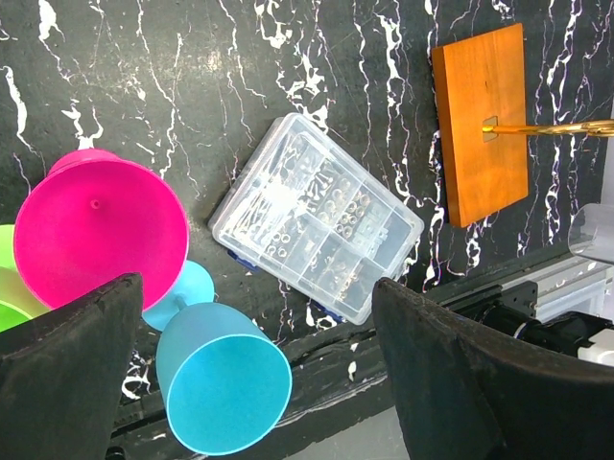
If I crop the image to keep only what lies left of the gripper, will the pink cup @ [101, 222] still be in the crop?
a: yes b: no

a

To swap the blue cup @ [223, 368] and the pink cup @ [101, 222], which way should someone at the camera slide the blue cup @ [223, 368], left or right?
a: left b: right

a

